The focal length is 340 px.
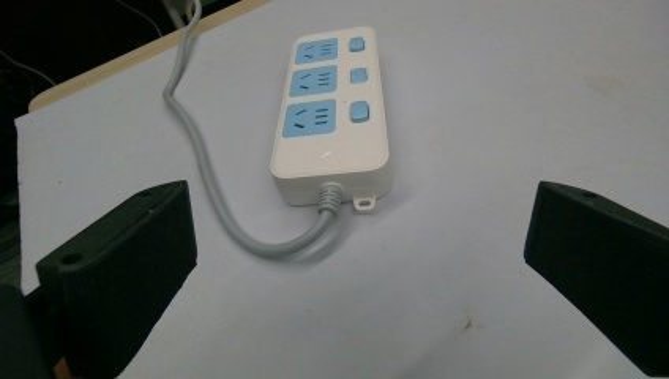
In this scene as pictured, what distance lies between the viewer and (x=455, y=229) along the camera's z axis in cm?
18.8

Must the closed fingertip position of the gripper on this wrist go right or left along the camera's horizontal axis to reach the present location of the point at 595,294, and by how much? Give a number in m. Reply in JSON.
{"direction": "right", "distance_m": 0.048}

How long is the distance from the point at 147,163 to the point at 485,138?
25.2 centimetres

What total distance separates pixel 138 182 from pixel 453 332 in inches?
9.36

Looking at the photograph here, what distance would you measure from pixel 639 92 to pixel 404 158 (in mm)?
165

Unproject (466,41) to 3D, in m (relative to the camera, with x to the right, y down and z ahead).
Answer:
(0.116, -0.130, 0.300)

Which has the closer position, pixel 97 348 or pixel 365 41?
pixel 97 348

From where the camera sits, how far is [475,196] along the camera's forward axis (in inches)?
7.84

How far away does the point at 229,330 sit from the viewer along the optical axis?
0.574 ft

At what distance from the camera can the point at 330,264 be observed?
7.40 inches

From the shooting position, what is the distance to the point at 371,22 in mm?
350

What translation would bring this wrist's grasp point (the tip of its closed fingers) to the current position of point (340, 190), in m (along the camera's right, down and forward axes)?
(-0.007, -0.002, 0.084)

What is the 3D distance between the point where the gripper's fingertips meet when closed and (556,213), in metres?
0.053

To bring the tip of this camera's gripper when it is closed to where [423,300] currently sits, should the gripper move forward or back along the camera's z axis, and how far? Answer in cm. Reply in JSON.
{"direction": "forward", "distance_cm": 5.6}

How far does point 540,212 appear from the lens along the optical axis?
0.088 metres

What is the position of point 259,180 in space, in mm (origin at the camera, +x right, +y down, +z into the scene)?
(-52, -6, 237)

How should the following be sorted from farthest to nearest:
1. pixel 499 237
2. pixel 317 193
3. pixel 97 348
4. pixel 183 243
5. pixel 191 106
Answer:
1. pixel 191 106
2. pixel 317 193
3. pixel 499 237
4. pixel 183 243
5. pixel 97 348

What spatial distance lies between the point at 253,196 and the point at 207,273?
5.8cm

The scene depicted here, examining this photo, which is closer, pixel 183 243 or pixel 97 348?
pixel 97 348

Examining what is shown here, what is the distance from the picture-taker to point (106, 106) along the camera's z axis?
13.16 inches

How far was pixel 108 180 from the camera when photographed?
264mm

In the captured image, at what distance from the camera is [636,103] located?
0.223 meters

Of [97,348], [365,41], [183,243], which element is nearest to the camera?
[97,348]

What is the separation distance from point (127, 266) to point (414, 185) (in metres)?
0.172

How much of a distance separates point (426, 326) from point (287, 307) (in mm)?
70

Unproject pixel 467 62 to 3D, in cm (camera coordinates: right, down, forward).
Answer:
(11.0, -10.5, 28.1)

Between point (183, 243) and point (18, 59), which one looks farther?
point (18, 59)
